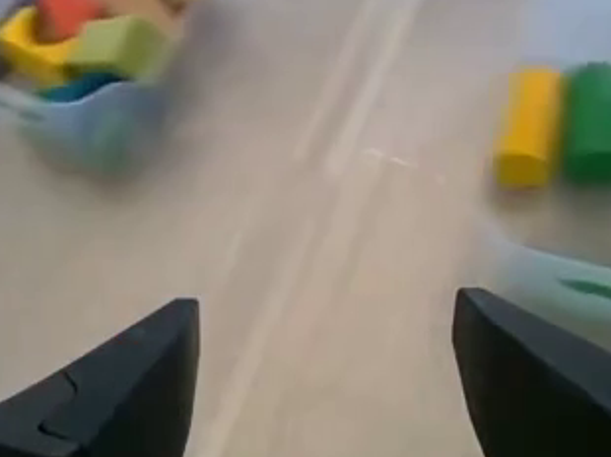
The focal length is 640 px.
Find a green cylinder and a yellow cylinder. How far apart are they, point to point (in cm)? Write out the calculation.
Green cylinder: at (598, 146), depth ~ 31.3 cm
Yellow cylinder: at (531, 121), depth ~ 32.6 cm
Difference across the image ~ 3.1 cm
Depth difference = 32.6 - 31.3 = 1.3 cm
Total distance = sqrt(difference across the image**2 + depth difference**2) = sqrt(3.1**2 + 1.3**2) = 3.4 cm
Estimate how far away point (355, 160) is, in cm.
36.5
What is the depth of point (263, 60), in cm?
41.0
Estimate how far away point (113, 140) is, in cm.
35.8
